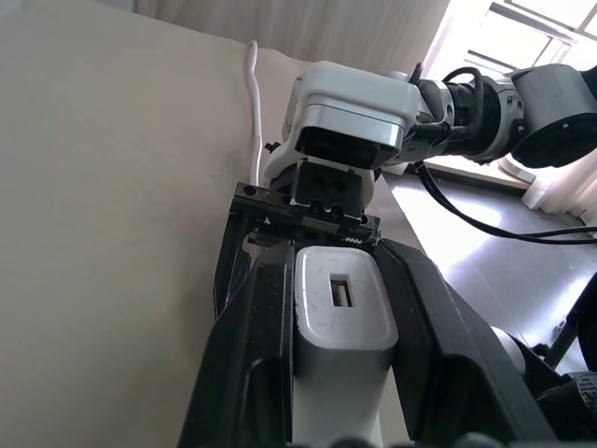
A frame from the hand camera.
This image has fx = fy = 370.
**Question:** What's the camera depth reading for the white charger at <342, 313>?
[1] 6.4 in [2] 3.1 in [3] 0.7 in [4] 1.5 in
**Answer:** 2

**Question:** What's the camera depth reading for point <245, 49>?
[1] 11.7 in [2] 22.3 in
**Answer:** 2

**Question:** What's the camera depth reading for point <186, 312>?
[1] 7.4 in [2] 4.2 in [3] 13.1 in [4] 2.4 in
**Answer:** 1

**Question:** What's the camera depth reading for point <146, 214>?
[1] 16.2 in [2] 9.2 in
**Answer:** 2

